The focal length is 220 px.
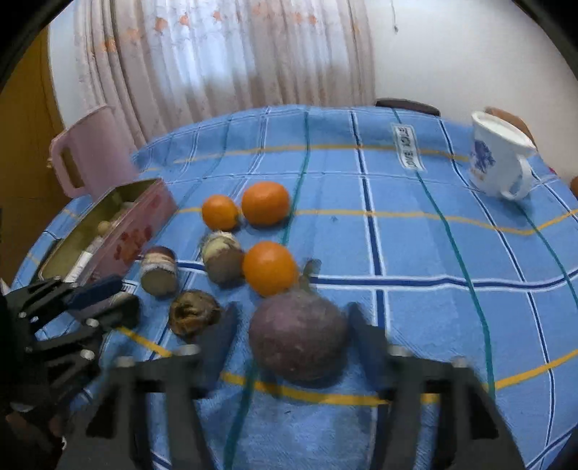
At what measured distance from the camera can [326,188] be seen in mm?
240

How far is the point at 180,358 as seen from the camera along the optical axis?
0.217 feet

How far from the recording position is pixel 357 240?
0.177 metres

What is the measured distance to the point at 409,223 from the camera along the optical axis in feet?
0.596

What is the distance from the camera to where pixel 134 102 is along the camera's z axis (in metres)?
0.672

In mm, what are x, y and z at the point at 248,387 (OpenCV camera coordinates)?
(-25, 81, 110)

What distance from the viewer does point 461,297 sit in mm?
121

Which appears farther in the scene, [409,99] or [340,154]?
[409,99]

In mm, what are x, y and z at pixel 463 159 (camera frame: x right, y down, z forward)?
(271, -140, 249)

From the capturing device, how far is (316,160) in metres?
0.291

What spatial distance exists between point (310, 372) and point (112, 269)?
21.4cm

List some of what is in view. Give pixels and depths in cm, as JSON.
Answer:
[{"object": "stem", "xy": [307, 275], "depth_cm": 11.1}]

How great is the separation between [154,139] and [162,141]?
6.3cm

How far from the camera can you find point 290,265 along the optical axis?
0.142 m

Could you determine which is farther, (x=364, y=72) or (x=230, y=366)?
(x=364, y=72)

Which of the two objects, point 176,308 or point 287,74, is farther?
point 287,74

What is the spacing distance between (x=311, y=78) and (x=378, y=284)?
1.737 meters

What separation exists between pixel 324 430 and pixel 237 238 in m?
0.170
